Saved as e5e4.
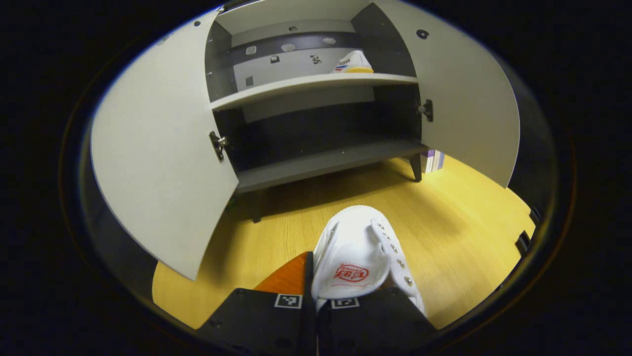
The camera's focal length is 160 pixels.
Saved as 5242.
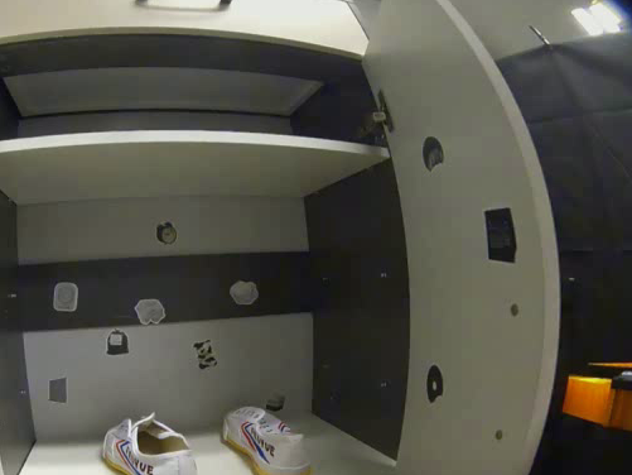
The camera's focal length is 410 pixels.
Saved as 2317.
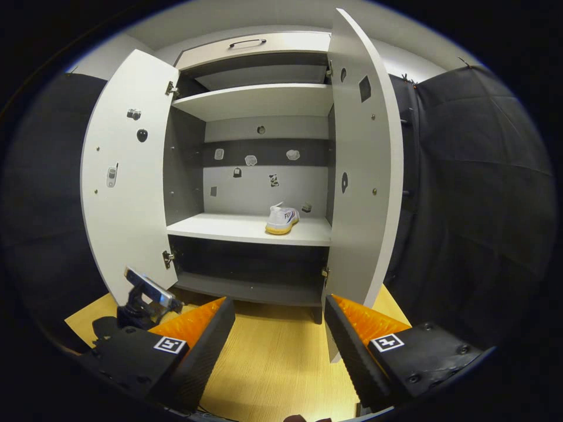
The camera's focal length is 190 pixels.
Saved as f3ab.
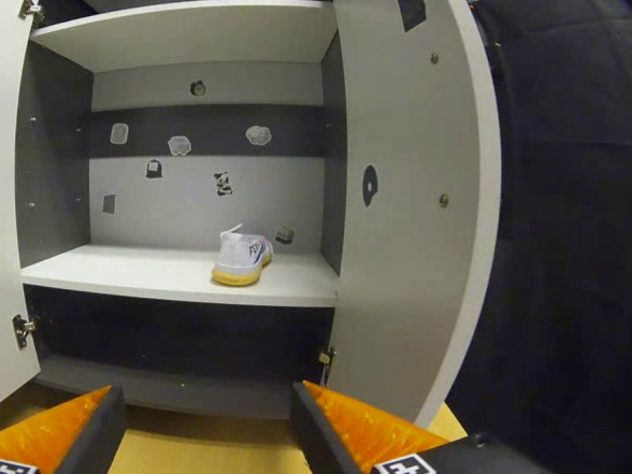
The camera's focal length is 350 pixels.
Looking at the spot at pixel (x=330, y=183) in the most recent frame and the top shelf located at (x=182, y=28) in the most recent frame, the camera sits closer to the top shelf located at (x=182, y=28) in the most recent frame.
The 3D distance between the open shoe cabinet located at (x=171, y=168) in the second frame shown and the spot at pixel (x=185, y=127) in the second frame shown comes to 22.4cm.
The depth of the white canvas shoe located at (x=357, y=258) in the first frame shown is 11.3cm.
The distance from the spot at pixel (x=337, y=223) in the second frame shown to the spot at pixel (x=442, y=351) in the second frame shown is 29.8cm.
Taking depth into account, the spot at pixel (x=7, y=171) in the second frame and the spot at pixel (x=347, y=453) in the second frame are 61.5cm apart.
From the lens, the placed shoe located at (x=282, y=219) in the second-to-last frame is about 47.6cm away.
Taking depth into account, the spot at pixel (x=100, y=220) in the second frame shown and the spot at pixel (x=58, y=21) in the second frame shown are 36.0cm apart.
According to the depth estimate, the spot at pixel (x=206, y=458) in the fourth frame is 43.7cm from the camera.
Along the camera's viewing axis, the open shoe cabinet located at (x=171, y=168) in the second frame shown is 49.5cm out.
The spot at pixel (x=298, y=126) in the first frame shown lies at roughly 52.6cm from the camera.
